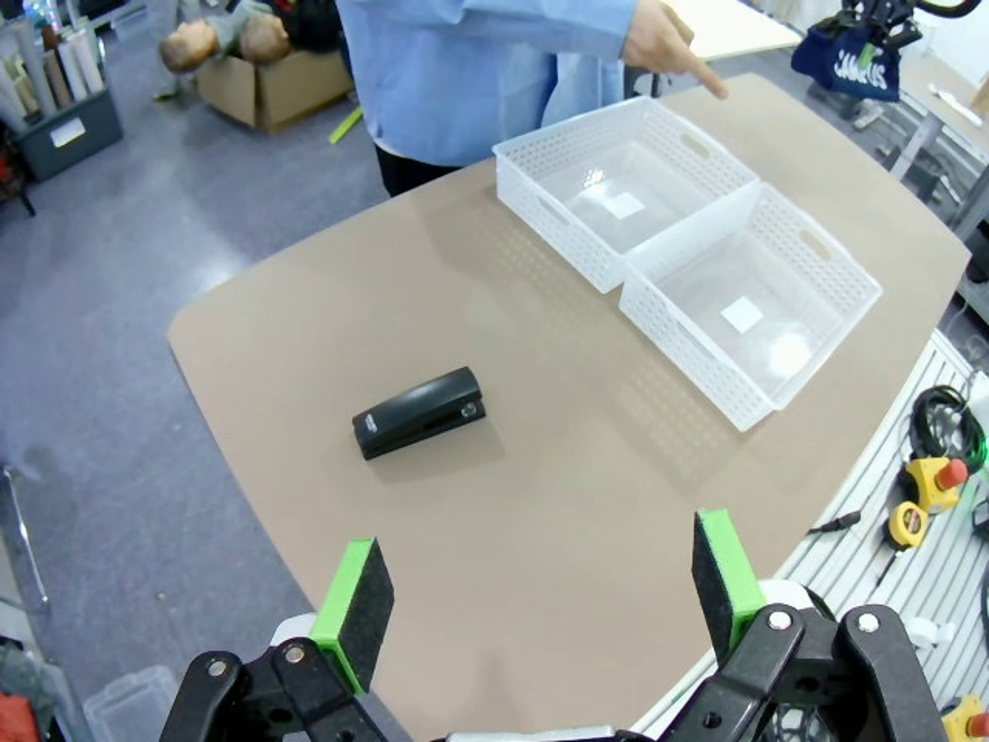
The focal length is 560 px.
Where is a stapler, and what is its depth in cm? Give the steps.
Location: (421, 411)
Edges: (356, 437), (479, 389)
Size in pixels = √((479 − 356)² + (437 − 389)²) = 132 px
True size ≈ 11.4 cm
Depth = focal length × true size / size in pixels = 560 × 11.4 / 132 = 48.4 cm
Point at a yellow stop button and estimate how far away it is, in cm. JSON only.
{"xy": [927, 472], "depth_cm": 63.3}
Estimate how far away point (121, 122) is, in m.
2.194
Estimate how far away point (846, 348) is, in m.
0.621
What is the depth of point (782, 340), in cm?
61.1
